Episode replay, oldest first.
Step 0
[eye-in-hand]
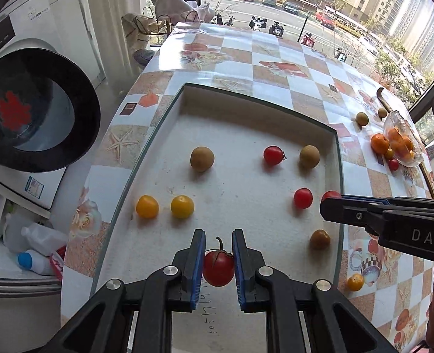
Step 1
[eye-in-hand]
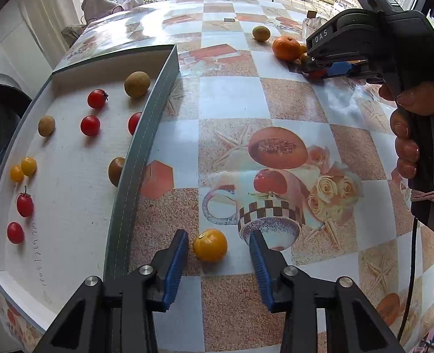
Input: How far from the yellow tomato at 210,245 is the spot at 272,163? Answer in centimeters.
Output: ~8.1 centimetres
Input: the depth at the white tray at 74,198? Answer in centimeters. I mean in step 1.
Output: ~12.9 centimetres
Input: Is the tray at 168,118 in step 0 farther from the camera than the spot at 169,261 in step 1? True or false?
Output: True
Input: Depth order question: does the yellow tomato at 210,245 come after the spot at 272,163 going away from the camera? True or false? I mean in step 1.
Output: False
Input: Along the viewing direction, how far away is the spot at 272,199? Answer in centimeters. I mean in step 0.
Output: ~19.1 centimetres
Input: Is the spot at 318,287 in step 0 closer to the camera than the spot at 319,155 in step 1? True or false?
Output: True
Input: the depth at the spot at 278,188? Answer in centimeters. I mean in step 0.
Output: ~19.8 centimetres
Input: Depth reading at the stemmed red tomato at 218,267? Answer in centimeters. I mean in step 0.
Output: ~10.5 centimetres
